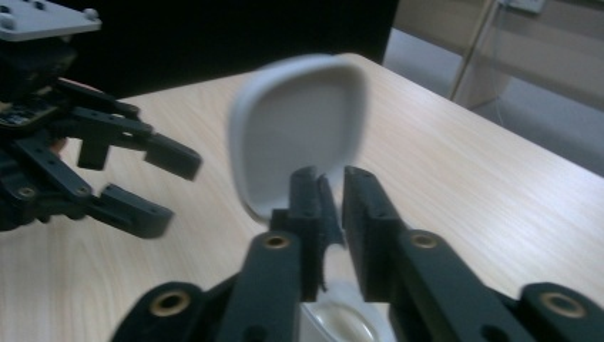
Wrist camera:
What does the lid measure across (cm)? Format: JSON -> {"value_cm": 7.4}
